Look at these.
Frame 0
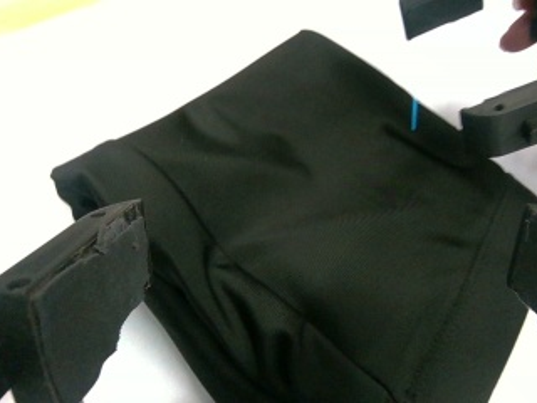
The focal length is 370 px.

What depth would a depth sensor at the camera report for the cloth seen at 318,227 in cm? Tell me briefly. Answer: Roughly 19.0 cm from the viewpoint.
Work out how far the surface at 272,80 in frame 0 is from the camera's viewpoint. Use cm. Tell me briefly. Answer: Maybe 23.5 cm.
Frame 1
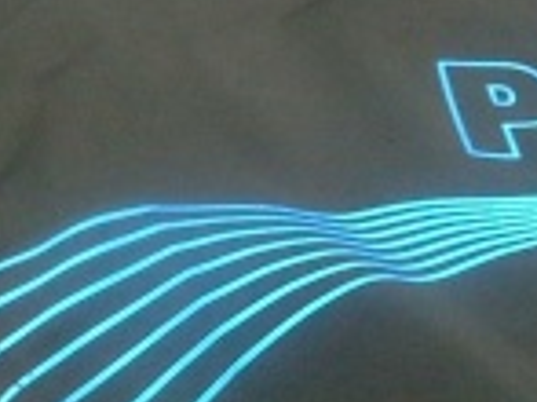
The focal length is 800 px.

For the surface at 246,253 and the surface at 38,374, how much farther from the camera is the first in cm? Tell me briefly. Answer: Just about 2.3 cm.
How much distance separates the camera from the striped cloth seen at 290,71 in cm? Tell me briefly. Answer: Close to 22.7 cm.
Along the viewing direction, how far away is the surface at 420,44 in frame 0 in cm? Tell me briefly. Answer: Depth: 30.1 cm.
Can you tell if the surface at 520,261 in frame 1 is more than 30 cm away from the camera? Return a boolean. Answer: False
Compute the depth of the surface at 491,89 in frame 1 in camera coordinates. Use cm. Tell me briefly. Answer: Looks like 22.7 cm.
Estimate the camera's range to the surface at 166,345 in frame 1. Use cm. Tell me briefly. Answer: About 15.4 cm.
